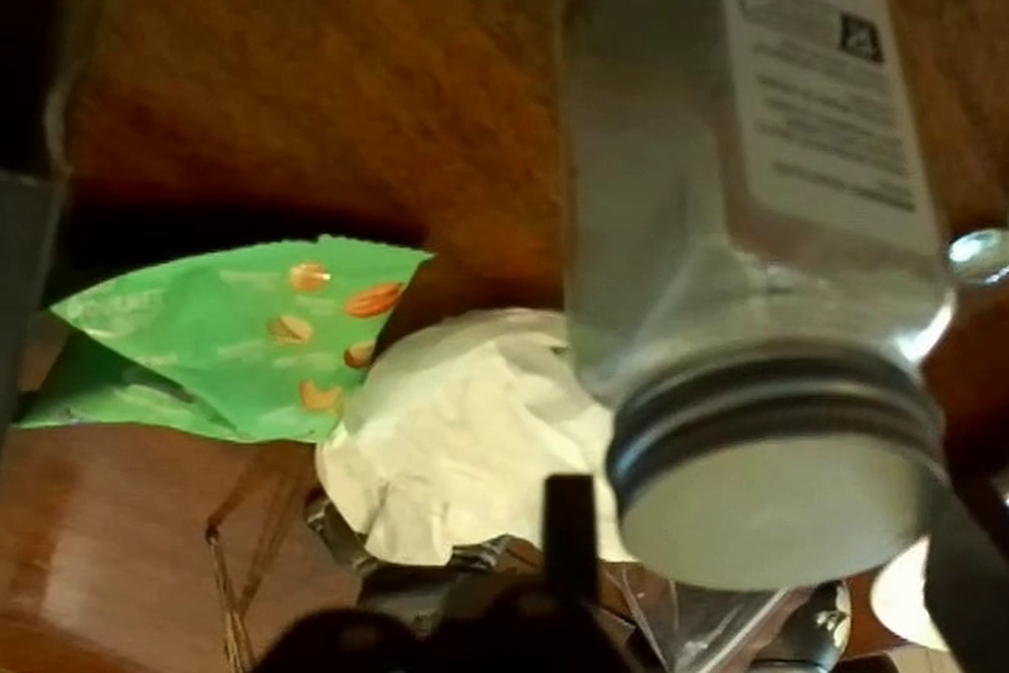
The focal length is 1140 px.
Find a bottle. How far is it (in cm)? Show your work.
Location: (659, 170)
Edges: (569, 228), (937, 217)
Span in pixels = √((937 − 569)² + (228 − 217)²) = 368 px
Real span ≈ 5.2 cm
Depth = focal length × real span ÷ span in pixels = 1140 × 5.2 ÷ 368 = 16.1 cm
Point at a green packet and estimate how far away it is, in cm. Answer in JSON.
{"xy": [231, 340], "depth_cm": 26.8}
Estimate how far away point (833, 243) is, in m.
0.144
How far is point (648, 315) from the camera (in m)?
0.145
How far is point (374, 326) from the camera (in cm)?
28.5
